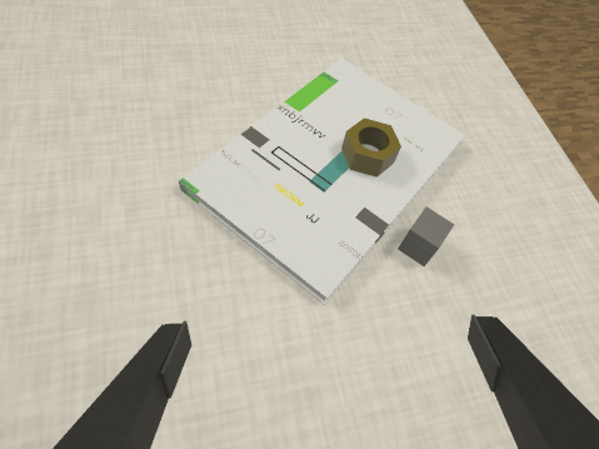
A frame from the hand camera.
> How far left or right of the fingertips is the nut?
Right by 0.039m
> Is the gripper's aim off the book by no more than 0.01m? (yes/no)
No
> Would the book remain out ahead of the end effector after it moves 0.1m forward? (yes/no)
Yes
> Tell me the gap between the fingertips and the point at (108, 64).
0.354m
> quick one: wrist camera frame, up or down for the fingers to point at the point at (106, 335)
Down
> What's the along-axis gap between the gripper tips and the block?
0.151m
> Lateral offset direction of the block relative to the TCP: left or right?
Right
